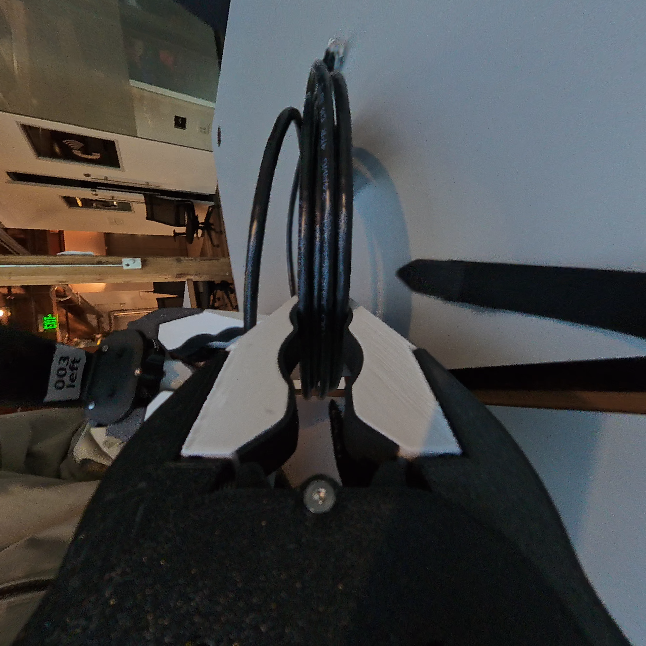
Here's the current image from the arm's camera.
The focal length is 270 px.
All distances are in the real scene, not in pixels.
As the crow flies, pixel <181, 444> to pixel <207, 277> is 293.3 centimeters.
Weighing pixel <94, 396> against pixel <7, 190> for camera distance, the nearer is pixel <94, 396>.
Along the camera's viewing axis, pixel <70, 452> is 36.9 centimeters out.
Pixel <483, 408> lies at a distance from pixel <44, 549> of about 44.9 centimeters.
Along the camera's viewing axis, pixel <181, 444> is 6.5 centimeters out.
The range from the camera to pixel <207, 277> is 272.8 centimeters.
